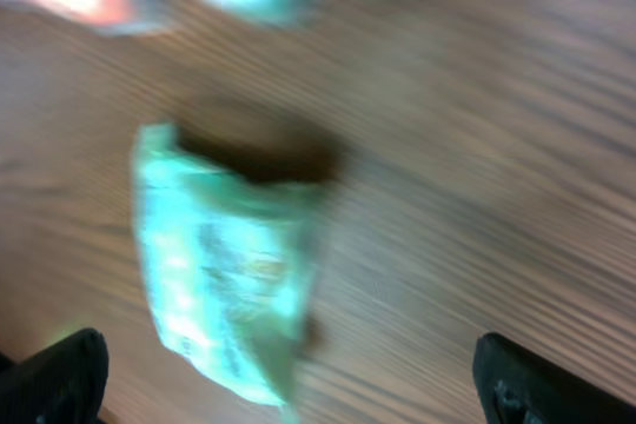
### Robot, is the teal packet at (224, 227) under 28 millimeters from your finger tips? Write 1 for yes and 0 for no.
0

